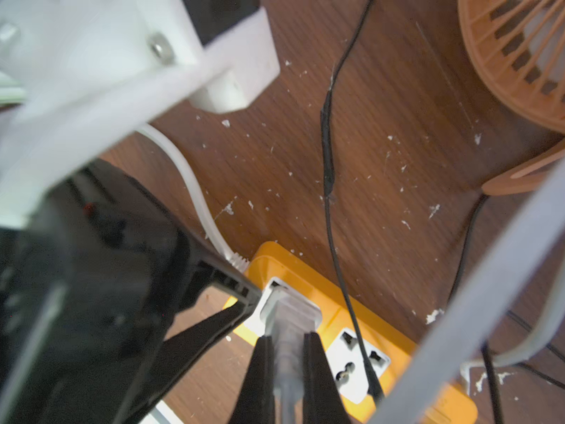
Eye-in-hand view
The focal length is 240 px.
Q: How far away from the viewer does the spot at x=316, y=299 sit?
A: 13.2 centimeters
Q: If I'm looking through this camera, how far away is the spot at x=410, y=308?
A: 16.3 centimeters
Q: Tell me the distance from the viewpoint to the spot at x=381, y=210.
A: 15.8 centimeters
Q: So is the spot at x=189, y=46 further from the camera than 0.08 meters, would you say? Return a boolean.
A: false
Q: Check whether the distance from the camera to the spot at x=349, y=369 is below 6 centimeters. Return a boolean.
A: false
